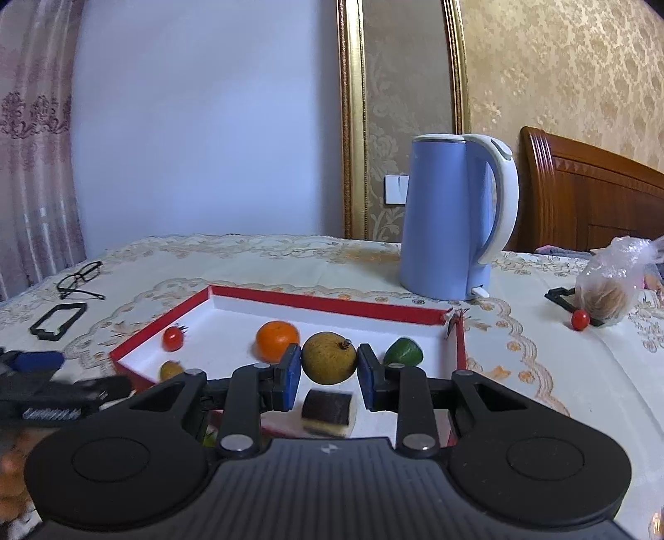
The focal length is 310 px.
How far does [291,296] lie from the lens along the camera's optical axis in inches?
14.69

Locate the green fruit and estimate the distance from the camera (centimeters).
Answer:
[404, 352], 26.9 centimeters

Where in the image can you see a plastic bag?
(610, 291)

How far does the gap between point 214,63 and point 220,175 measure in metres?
0.436

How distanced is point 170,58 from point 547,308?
4.510ft

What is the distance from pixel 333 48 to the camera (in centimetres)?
84.9

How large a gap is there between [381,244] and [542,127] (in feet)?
2.744

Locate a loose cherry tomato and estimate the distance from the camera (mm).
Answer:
(580, 320), 304 mm

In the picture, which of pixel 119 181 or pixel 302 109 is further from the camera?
pixel 119 181

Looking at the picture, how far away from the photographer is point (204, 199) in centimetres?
105.8

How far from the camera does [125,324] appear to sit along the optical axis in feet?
1.217

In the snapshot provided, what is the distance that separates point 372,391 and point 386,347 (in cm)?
22.9

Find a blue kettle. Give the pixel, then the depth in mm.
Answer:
(452,220), 389 mm

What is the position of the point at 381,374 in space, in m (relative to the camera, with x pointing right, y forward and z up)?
(0.018, 0.102, -0.033)

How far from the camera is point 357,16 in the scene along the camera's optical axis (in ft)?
2.355

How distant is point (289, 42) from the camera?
84.6 centimetres

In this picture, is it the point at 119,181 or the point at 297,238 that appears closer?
the point at 297,238

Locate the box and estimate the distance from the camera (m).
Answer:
(332, 305), 0.357 m

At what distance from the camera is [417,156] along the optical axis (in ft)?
1.335

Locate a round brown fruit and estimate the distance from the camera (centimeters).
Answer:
(329, 357), 13.3 centimeters

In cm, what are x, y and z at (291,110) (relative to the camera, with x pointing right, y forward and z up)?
(-12.4, 94.0, 56.7)

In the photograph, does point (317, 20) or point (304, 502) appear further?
point (317, 20)

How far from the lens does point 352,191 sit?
36.39 inches
